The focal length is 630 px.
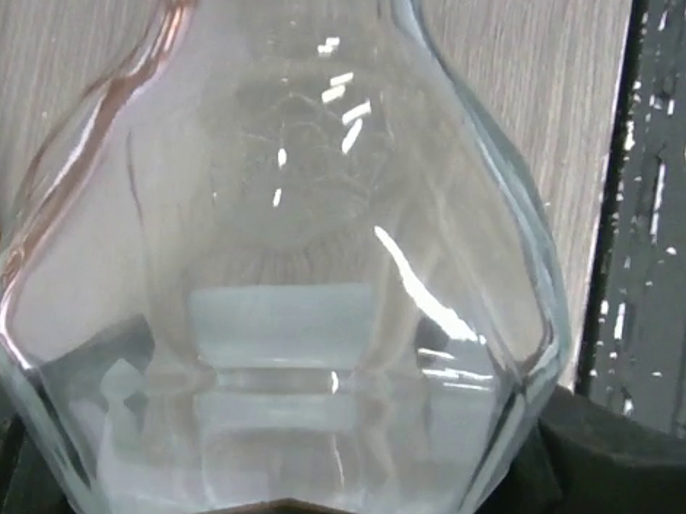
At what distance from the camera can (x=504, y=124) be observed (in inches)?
12.87

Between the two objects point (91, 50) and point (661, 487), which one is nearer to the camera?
point (661, 487)

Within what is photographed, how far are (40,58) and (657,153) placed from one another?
33.5cm

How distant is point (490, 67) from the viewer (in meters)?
0.33

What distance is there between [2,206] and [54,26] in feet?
0.35

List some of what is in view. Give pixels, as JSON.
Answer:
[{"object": "clear wine bottle", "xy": [284, 232]}]

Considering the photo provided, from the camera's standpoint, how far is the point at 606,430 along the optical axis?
0.08 m

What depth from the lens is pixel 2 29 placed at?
13.75 inches

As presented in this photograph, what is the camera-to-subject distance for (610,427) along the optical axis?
0.283 ft

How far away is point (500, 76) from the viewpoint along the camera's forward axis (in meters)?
0.33

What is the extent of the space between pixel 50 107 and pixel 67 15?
0.06 meters

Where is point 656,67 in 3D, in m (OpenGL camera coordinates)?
(0.155, 0.094, -0.325)

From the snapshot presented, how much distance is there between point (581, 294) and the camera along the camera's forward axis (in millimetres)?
316

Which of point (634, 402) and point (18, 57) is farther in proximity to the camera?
point (18, 57)

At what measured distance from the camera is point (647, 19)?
328 mm

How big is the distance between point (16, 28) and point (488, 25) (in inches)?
10.48

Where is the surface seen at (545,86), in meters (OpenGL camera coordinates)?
(0.102, 0.087, -0.328)

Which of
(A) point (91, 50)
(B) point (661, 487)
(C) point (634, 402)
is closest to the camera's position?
(B) point (661, 487)
